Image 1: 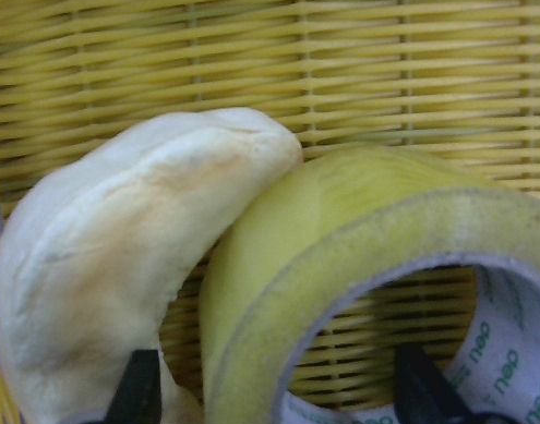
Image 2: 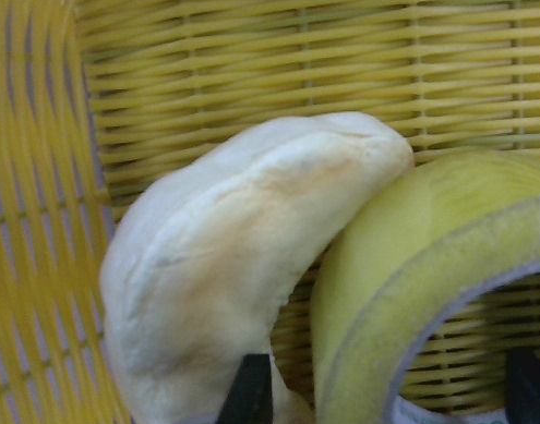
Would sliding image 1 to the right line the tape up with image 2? yes
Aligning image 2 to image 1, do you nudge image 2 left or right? left
